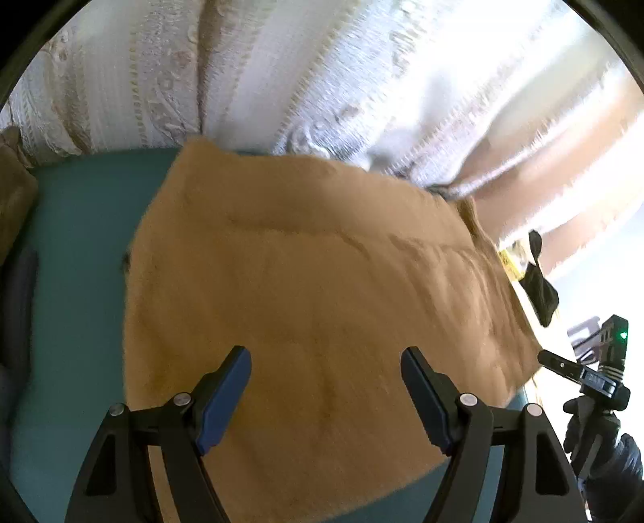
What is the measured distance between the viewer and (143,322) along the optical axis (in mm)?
107

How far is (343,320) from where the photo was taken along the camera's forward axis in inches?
5.82

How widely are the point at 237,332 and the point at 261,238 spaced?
0.061 metres

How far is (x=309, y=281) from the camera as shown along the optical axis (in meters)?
0.152

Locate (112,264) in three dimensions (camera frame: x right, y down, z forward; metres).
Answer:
(-0.164, -0.008, 0.144)

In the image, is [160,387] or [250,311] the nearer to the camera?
[160,387]

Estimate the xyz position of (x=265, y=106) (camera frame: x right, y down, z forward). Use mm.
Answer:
(-53, -158, 189)

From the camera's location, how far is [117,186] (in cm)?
16.9

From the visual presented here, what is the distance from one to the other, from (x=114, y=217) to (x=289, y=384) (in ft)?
0.661

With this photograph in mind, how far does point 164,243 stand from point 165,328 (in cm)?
5.3

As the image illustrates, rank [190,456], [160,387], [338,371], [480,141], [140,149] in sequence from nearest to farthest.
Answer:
[190,456]
[160,387]
[338,371]
[140,149]
[480,141]

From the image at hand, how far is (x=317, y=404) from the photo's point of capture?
11.8cm

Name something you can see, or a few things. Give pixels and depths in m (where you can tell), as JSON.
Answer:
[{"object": "teal mat", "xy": [77, 281]}, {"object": "brownish cloth", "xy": [11, 201]}, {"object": "mustard-yellow knit garment", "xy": [314, 297], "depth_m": 0.149}]

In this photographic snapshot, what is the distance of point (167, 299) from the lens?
11.6 cm

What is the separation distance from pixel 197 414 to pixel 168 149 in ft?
0.879

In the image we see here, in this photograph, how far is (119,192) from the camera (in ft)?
0.554

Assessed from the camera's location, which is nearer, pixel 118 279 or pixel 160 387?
pixel 160 387

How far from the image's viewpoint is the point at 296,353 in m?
0.131
